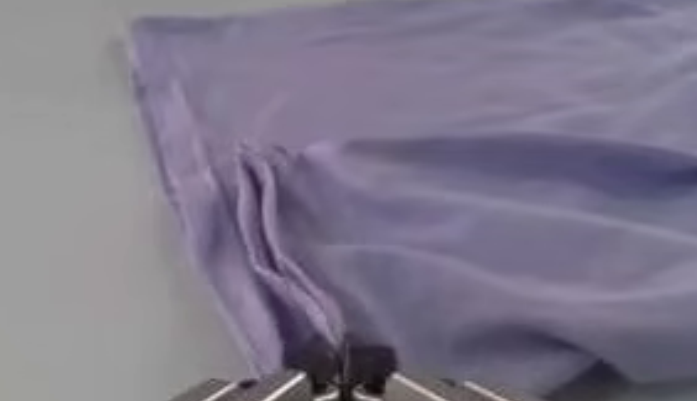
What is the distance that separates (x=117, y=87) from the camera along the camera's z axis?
0.39m

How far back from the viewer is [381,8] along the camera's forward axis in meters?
0.45

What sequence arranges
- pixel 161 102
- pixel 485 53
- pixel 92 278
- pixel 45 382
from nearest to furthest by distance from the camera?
pixel 45 382
pixel 92 278
pixel 161 102
pixel 485 53

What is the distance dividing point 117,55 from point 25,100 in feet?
0.19

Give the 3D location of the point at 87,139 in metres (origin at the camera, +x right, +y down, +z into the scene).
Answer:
(-0.116, -0.027, 0.354)

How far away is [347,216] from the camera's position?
287 millimetres

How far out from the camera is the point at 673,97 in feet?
1.21

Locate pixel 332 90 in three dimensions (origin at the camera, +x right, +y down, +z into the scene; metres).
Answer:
(-0.008, -0.051, 0.378)

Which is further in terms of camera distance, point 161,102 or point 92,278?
point 161,102

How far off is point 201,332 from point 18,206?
0.343ft

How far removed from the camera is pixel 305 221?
0.930ft

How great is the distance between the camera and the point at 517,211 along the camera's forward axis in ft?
0.94

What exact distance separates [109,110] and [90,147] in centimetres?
3.1

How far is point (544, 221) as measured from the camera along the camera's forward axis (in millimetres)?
286

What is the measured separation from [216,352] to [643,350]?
13.6cm

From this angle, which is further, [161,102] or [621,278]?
[161,102]

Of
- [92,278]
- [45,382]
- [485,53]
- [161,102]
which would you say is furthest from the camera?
[485,53]

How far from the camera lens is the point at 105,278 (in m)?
0.29

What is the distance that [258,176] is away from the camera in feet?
0.96

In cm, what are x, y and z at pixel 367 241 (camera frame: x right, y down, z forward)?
(0.6, 1.3, 27.8)

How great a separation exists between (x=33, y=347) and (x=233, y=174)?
0.306ft

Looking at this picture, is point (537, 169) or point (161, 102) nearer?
point (537, 169)

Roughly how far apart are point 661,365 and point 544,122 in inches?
4.72
